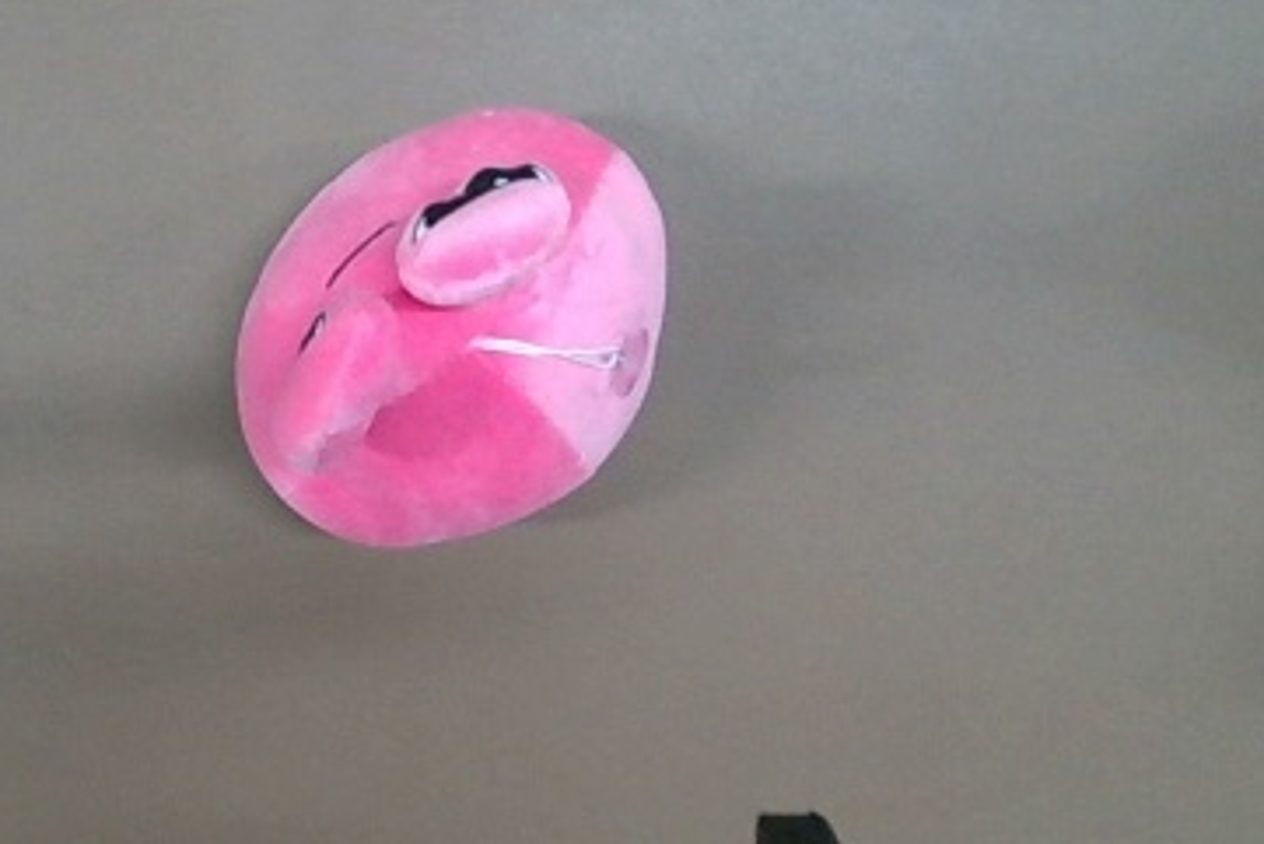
The span of the pink toy at [453, 320] from edge to edge is 0.168 m.
Measured from the camera, the pink toy at [453, 320] is 0.449 m away.
